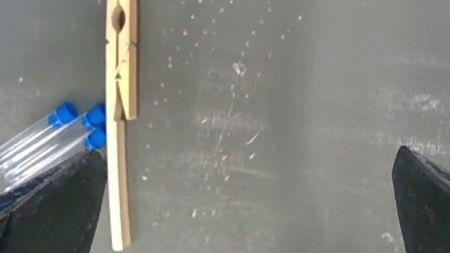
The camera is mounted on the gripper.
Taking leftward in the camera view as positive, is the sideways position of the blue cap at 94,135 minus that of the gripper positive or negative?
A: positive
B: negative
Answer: A
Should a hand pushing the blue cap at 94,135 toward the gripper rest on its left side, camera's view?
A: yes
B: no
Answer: A
